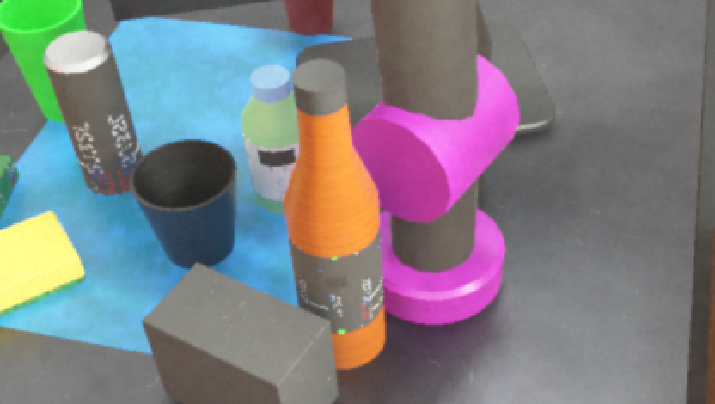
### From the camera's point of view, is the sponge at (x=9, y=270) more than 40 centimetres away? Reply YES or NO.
YES

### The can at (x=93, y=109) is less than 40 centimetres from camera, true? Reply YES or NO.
NO

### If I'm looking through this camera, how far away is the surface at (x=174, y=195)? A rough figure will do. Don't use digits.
seventy-eight centimetres

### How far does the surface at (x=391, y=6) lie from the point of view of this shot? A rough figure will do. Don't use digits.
fifty-six centimetres

